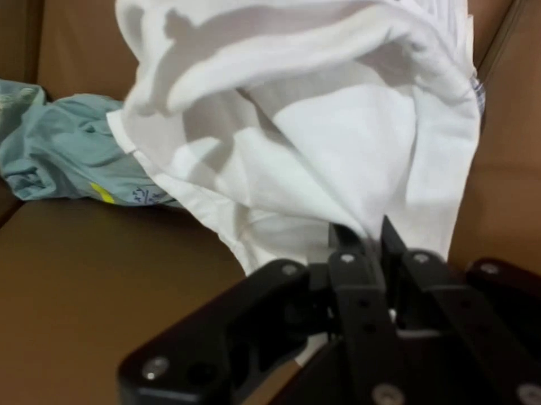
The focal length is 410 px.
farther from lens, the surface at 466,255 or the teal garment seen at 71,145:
surface at 466,255
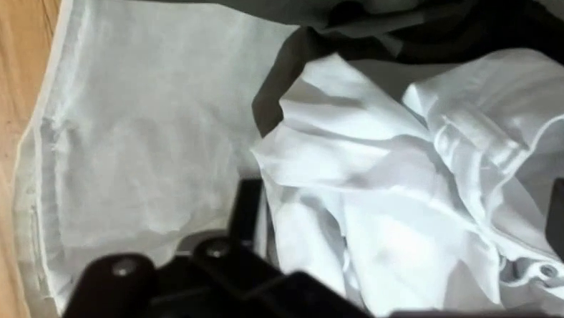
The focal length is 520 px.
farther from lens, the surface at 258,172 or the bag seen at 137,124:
surface at 258,172
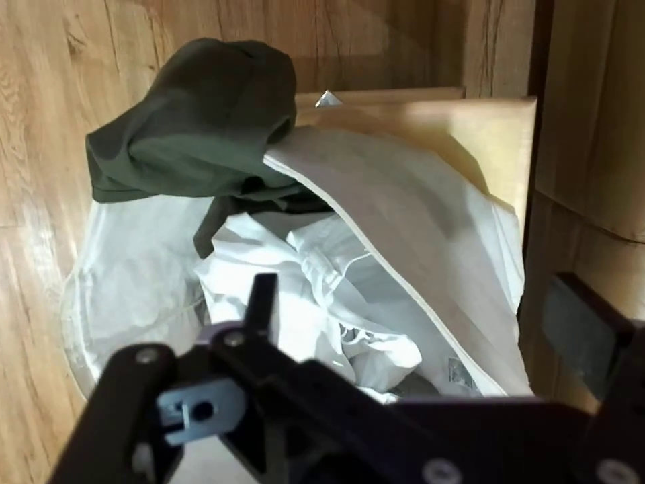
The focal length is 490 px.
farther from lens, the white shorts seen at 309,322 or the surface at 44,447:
surface at 44,447
